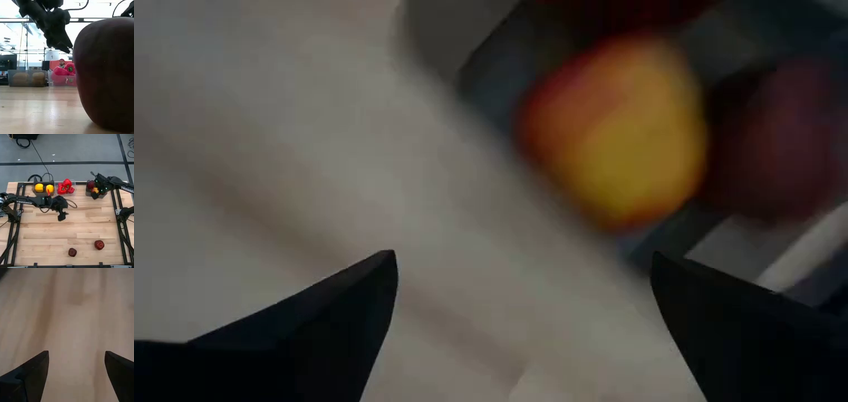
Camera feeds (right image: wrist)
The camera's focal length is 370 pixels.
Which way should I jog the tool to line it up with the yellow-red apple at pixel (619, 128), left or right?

Right, as far as I can tell.

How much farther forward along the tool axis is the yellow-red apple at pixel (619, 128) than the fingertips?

Around 5.5 cm to go.

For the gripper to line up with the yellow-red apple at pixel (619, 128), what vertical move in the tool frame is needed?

About 3.2 cm up.

